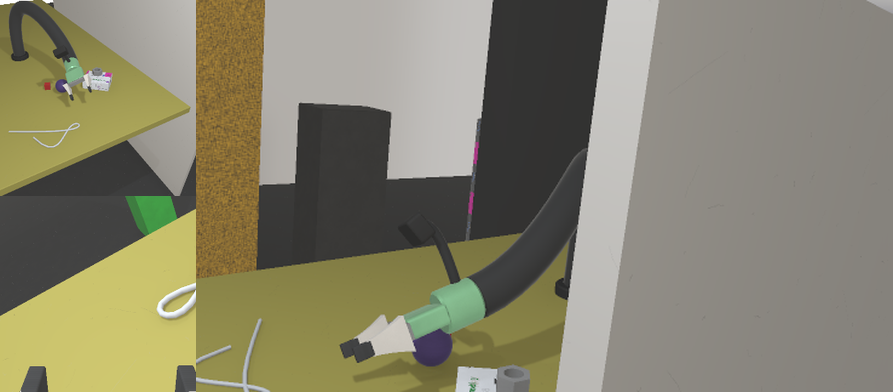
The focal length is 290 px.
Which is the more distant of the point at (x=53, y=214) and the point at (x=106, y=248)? the point at (x=53, y=214)
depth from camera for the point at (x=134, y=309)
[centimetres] around 26 cm
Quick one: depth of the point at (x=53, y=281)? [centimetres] around 175 cm
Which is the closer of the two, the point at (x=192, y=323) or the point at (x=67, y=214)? the point at (x=192, y=323)
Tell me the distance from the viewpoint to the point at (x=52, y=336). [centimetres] around 28 cm
